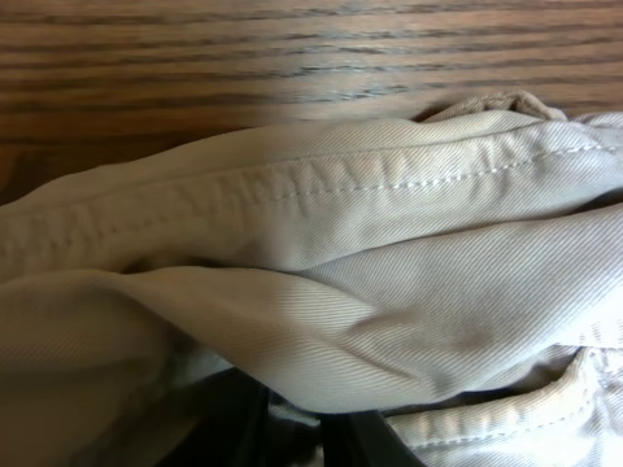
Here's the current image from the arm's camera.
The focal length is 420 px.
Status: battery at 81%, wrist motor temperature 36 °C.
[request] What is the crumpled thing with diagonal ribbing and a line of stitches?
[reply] A piece of twill fabric, probably clothing
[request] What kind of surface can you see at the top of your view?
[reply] A brown wood-grain surface
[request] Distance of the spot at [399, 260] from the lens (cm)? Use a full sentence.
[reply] The estimated depth of the spot at [399, 260] from the camera is 8.6 cm.
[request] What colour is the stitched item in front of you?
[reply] It is a light beige or khaki colour.
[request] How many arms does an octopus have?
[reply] Eight arms
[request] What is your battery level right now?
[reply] 81%
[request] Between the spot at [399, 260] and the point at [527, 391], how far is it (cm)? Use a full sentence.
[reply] Between the point at [527, 391] and the spot at [399, 260], the distance is 4.6 cm.
